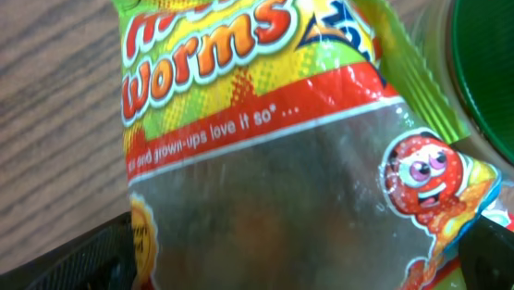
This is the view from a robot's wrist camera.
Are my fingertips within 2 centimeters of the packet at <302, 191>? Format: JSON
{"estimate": false}
